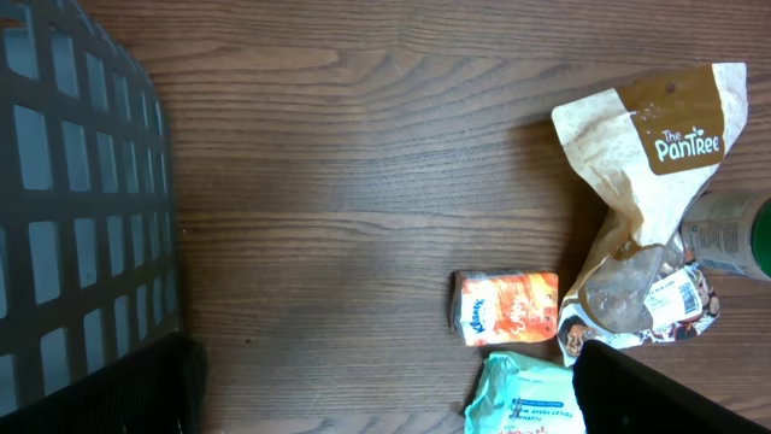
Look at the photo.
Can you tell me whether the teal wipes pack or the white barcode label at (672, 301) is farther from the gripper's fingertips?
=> the white barcode label
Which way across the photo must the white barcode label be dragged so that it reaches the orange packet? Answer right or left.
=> left
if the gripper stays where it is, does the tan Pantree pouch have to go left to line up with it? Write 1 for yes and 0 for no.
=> 1
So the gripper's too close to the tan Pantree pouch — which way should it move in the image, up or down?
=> down
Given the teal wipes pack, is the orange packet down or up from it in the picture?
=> up
